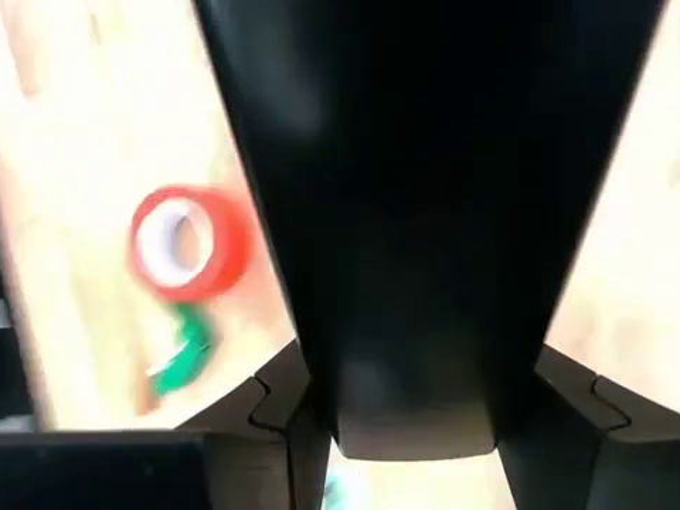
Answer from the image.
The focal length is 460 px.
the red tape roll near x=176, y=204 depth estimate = 23.7 cm.
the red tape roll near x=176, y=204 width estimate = 6.3 cm.
